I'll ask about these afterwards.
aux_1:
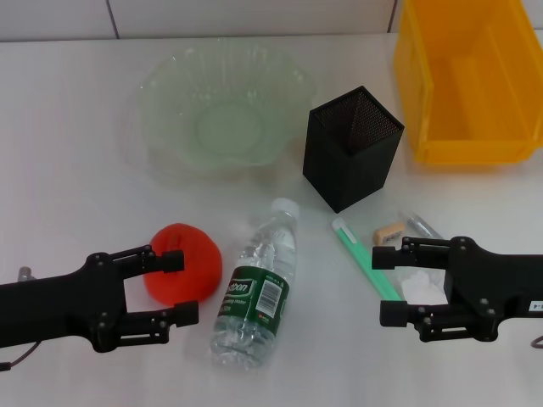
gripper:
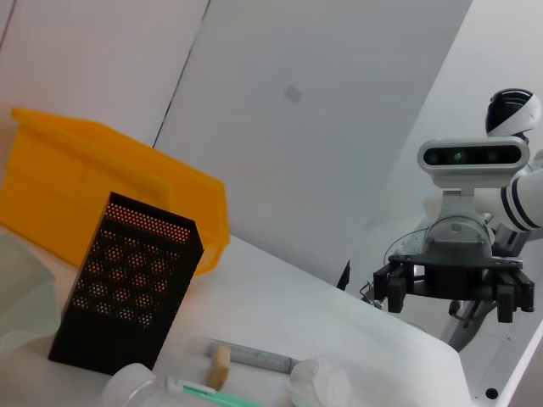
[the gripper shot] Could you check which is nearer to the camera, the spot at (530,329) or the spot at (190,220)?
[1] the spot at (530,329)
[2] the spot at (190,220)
2

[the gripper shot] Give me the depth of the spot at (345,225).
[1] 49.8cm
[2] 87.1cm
2

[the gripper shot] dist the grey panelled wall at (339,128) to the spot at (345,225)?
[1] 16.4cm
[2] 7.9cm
1

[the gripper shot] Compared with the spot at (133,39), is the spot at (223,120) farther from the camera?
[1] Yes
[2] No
1

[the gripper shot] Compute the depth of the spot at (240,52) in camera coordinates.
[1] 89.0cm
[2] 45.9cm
1

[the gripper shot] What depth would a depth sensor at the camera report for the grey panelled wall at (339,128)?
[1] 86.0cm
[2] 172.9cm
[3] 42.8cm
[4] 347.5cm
1

